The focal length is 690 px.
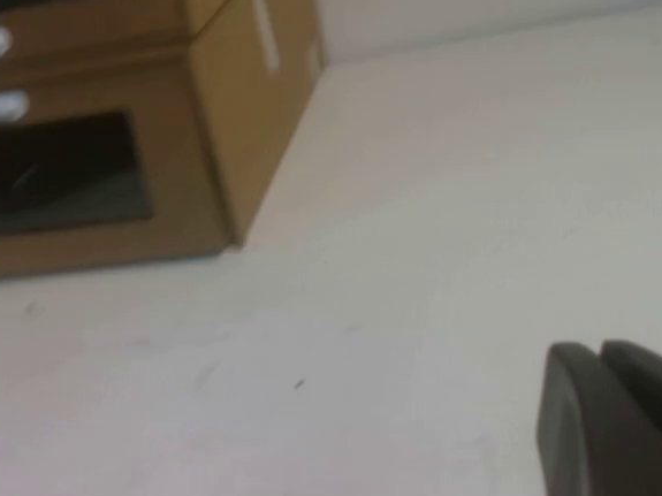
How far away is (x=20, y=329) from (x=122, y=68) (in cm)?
18.4

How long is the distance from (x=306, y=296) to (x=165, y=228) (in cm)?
10.9

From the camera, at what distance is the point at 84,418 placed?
1.207 feet

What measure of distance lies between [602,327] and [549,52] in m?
0.392

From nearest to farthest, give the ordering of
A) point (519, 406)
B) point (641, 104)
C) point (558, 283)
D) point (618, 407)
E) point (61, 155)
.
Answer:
1. point (618, 407)
2. point (519, 406)
3. point (558, 283)
4. point (61, 155)
5. point (641, 104)

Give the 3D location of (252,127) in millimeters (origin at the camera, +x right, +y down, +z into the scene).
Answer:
(-56, -86, 495)

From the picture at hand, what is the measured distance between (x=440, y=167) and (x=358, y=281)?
0.143 m

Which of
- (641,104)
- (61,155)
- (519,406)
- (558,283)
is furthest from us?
(641,104)

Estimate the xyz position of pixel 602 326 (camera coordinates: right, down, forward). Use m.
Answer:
(0.134, 0.039, 0.347)

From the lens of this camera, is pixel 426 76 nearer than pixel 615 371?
No

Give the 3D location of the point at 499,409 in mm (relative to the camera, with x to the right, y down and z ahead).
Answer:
(76, 73, 316)

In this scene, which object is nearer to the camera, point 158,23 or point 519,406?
point 519,406

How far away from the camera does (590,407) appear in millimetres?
84

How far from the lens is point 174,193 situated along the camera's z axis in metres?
0.437

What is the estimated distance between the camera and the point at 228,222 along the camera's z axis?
45.4 centimetres

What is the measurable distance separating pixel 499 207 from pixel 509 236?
0.034 m

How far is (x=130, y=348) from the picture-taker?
410mm

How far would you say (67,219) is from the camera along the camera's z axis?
466 mm

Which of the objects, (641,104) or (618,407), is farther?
(641,104)

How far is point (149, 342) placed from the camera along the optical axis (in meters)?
0.411

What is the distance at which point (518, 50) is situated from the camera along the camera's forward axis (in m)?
0.683

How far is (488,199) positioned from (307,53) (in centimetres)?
28.2

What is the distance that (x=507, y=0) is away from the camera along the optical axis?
0.728 m
